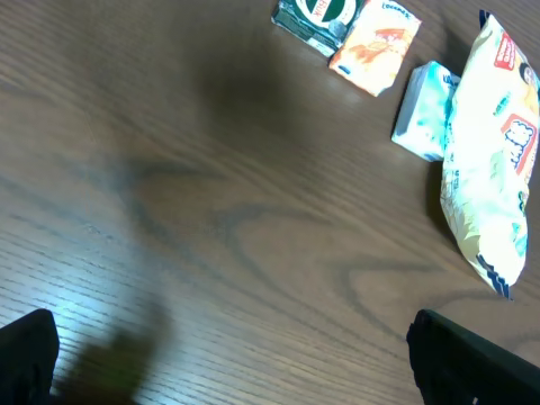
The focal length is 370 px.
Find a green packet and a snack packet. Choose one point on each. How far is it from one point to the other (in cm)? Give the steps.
Green packet: pixel (315, 18), depth ≈ 29.0 cm
Snack packet: pixel (495, 117), depth ≈ 30.5 cm
Difference in the image plane ≈ 17.3 cm
Depth difference = 30.5 - 29.0 = 1.5 cm
Straight-line distance = √(difference in the image plane² + depth difference²) = √(17.3² + 1.5²) = 17.4 cm
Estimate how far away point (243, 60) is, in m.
0.298
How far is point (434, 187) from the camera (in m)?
0.340
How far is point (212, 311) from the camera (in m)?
0.279
